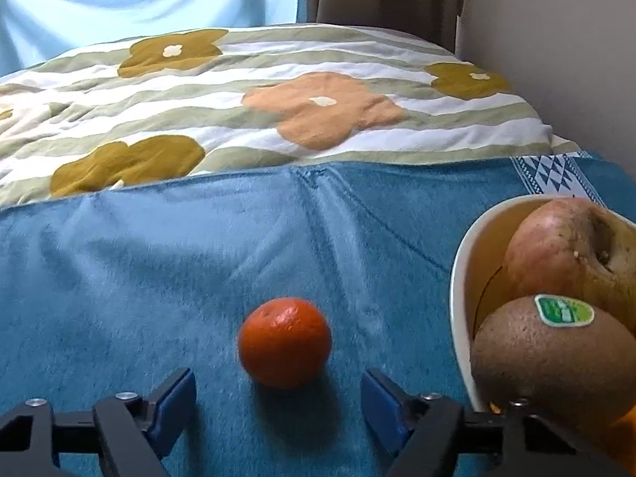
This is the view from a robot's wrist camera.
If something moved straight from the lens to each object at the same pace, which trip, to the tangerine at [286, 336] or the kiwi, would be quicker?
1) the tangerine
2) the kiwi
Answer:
2)
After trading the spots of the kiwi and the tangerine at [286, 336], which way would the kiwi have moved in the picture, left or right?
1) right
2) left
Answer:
2)
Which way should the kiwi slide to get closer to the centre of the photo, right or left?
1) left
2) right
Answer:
1)
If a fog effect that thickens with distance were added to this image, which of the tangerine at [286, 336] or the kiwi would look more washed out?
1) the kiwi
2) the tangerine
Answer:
2)
